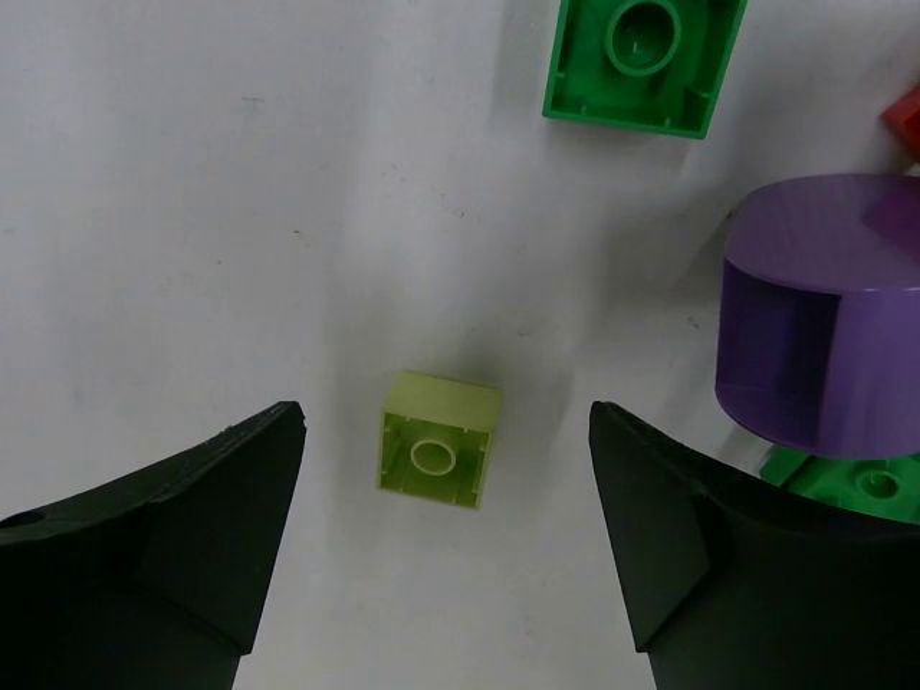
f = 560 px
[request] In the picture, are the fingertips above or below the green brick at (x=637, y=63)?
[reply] below
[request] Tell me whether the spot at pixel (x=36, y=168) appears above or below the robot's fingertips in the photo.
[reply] above
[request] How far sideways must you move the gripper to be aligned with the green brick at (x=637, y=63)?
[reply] 3.9 centimeters to the right
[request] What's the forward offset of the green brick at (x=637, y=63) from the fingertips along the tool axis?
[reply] 2.8 centimeters
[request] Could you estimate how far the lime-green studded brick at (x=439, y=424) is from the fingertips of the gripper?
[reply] 1.4 centimeters
